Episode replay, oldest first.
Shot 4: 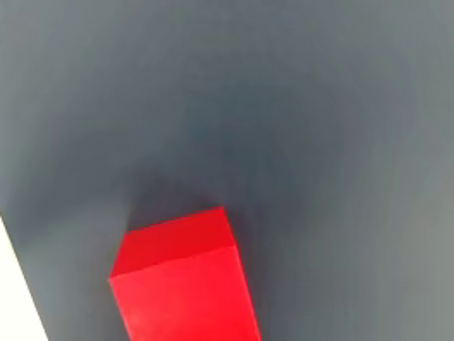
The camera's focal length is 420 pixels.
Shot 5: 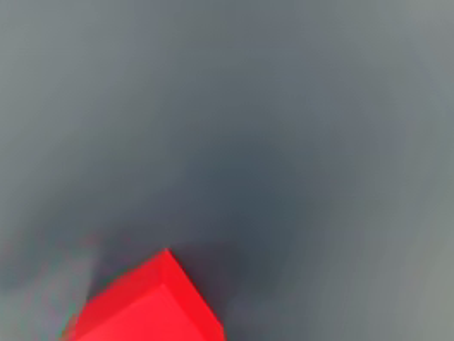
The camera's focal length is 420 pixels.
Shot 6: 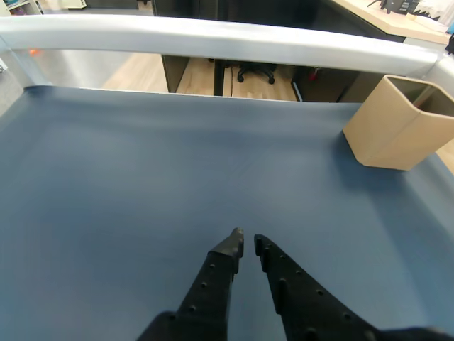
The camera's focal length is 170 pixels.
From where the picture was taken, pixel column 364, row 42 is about 23.3 cm away.
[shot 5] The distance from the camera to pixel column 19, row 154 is 14.0 cm.
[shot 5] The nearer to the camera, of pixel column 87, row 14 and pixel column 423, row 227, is pixel column 87, row 14.
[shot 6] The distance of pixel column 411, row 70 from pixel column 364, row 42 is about 8.2 cm.
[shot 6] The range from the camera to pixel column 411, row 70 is 24.0 cm.
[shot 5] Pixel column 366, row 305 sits 16.0 cm from the camera.
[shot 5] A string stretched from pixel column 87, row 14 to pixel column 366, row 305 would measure 14.2 cm.
